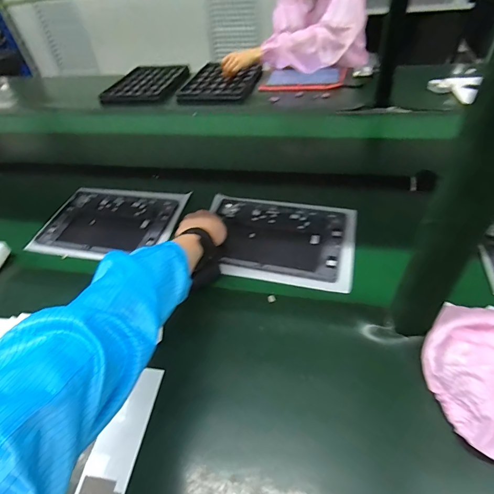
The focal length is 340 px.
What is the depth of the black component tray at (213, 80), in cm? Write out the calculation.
Edge pixels: (176, 100), (262, 66)
Real size ≈ 32.0 cm
Apparent size = √((262 − 176)² + (100 − 66)²) = 92 px
Depth = focal length × real size / apparent size = 340 × 32.0 / 92 = 118.3 cm
